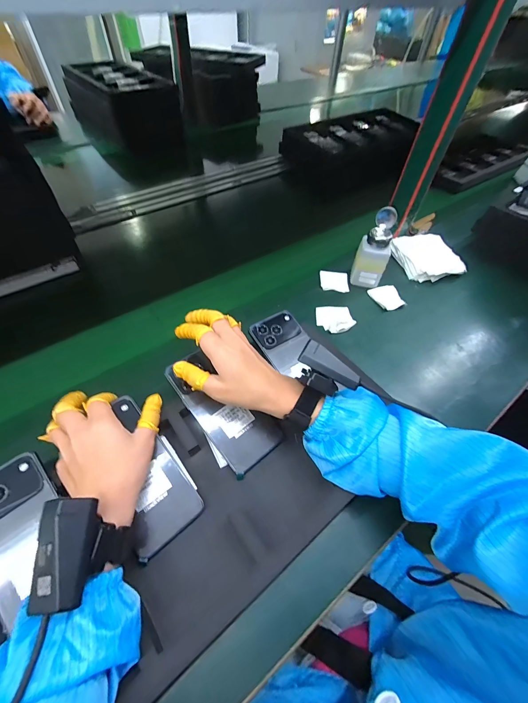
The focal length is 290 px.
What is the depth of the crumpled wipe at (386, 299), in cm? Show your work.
Endpoints: (378, 286), (394, 310)
Physical span: about 5.5 cm
Span in pixels = sqrt((394 - 378)^2 + (310 - 286)^2) = 29 px
Distance from the camera = focal length * physical span / span in pixels = 290 * 5.5 / 29 = 55.0 cm
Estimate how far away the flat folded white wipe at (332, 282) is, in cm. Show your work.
Endpoints: (319, 280), (348, 283)
Physical span: about 5.7 cm
Span in pixels = sqrt((348 - 319)^2 + (283 - 280)^2) = 29 px
Distance from the camera = focal length * physical span / span in pixels = 290 * 5.7 / 29 = 57.0 cm
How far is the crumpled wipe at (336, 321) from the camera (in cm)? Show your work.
Endpoints: (315, 321), (356, 321)
Physical span: about 7.0 cm
Span in pixels = 356 - 315 = 41 px
Distance from the camera = focal length * physical span / span in pixels = 290 * 7.0 / 41 = 49.5 cm
